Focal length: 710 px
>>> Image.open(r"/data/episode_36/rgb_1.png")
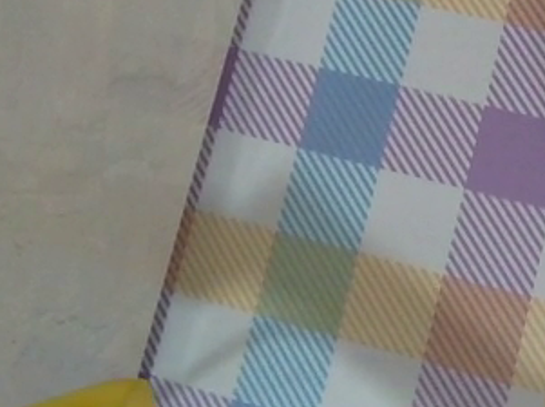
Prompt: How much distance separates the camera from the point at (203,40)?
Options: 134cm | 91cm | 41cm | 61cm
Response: 61cm

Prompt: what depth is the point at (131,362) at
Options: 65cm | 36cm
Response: 65cm

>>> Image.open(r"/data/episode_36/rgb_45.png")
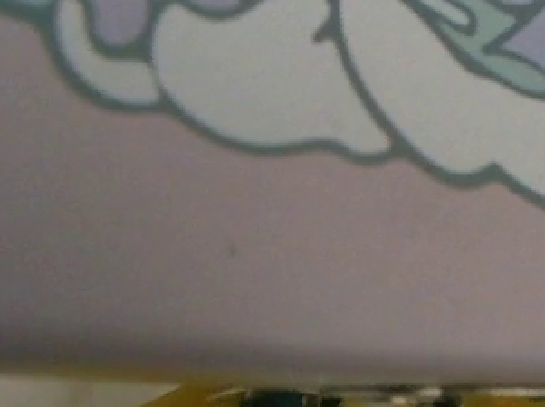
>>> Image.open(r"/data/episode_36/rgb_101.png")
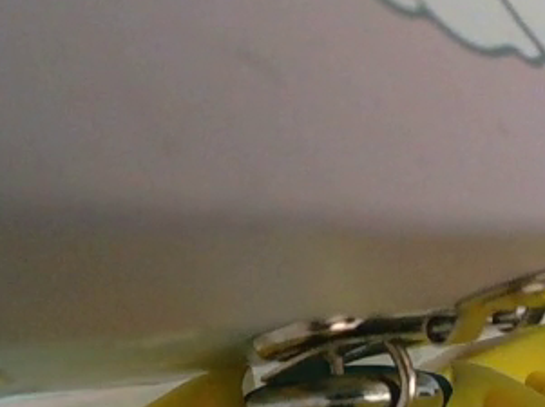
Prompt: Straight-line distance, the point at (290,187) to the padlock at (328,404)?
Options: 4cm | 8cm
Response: 4cm

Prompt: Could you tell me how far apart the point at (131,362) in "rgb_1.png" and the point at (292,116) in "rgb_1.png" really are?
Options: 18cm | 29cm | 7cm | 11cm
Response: 29cm

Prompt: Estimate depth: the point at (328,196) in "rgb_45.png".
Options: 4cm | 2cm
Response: 4cm

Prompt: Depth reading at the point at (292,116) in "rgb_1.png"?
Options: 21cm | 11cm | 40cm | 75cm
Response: 75cm

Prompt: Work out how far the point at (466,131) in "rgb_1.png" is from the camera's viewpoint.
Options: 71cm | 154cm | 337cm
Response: 71cm

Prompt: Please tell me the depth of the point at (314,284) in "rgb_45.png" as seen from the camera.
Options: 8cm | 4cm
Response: 4cm

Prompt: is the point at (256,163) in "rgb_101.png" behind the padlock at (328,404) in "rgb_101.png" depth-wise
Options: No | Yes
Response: No

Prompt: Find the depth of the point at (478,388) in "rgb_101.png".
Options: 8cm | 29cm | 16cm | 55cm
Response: 8cm

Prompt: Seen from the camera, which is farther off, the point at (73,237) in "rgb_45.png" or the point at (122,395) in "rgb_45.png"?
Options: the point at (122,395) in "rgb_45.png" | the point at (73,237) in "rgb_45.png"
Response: the point at (122,395) in "rgb_45.png"

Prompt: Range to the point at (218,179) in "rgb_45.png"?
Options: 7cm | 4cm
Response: 4cm

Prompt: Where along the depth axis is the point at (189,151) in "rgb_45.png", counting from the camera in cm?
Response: 4cm

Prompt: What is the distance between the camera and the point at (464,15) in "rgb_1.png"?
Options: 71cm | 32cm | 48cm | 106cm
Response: 71cm

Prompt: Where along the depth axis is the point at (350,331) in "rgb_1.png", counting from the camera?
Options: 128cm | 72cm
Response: 72cm

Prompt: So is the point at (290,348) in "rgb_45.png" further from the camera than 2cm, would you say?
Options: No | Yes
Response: Yes

